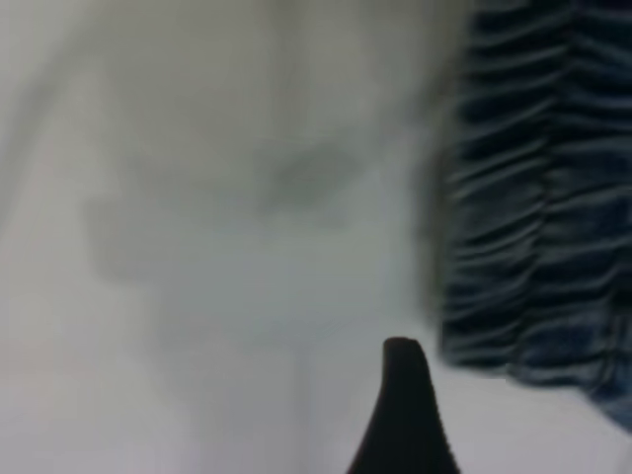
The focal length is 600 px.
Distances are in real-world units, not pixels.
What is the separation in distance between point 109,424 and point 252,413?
3.2cm

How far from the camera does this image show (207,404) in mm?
140

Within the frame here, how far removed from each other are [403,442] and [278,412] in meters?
0.059

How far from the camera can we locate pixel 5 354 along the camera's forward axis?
0.127 m

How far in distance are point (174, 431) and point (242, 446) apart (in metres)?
0.016

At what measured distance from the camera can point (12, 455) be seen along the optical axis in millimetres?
140

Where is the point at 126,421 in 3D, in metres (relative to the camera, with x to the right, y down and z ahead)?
(-0.045, 0.041, 0.139)

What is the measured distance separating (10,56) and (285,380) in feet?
0.280

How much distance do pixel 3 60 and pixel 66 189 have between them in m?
0.025

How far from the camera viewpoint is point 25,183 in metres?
0.115

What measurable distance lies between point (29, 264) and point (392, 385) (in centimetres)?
7.4

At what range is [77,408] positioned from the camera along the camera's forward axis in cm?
13.7

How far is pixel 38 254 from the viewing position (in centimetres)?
12.0

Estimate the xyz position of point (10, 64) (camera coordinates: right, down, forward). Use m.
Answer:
(-0.055, -0.031, 0.107)

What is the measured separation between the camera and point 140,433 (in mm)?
141

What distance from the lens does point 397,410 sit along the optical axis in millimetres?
97

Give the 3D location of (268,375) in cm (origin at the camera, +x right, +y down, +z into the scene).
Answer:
(-1.2, 3.0, 13.8)

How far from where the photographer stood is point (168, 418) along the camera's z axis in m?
0.140
